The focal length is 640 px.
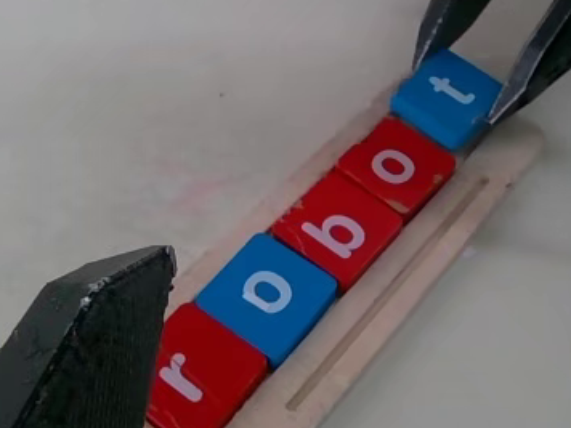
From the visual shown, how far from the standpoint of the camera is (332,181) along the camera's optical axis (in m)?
0.205

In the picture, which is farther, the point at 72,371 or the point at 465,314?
the point at 465,314

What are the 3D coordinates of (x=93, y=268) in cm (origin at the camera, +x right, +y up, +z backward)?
(-2.5, -0.7, -8.6)

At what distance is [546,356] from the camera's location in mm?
181

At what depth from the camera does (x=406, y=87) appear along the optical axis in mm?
223

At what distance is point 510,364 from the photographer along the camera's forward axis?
180 millimetres

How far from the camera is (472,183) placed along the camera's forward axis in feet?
0.693

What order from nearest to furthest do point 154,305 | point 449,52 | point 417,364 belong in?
point 154,305
point 417,364
point 449,52

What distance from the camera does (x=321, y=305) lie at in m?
0.181

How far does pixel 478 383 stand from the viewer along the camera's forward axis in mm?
176

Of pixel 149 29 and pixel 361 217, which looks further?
pixel 149 29

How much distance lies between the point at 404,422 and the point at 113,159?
12.7 cm

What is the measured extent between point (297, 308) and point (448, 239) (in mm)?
56

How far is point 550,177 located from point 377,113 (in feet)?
0.215

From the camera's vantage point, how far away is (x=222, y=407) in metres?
0.164

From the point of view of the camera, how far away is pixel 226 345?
173 millimetres

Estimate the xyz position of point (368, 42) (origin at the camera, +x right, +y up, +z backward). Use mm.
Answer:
(33, 69, -252)

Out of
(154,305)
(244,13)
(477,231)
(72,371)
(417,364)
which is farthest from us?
(244,13)

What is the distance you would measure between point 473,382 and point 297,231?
68 millimetres

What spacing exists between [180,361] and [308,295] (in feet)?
0.130

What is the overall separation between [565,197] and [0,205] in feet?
0.610

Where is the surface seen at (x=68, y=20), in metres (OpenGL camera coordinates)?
(-0.085, 0.076, -0.256)

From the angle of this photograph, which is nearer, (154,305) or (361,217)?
(154,305)
